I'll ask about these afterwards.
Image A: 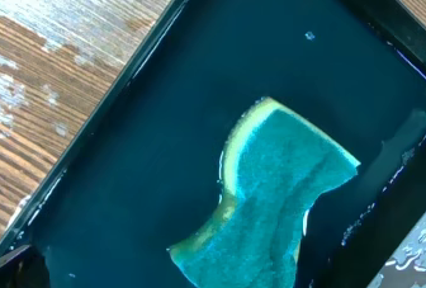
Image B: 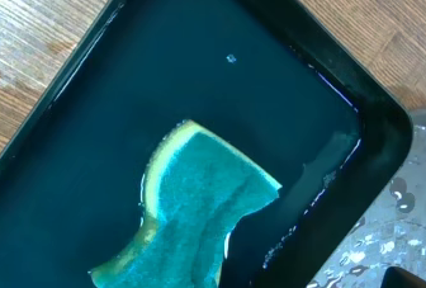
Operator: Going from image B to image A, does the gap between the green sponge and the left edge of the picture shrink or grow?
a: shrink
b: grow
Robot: b
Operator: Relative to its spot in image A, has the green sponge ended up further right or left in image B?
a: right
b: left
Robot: b
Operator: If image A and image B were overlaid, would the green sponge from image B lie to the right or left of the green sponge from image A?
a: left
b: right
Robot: a
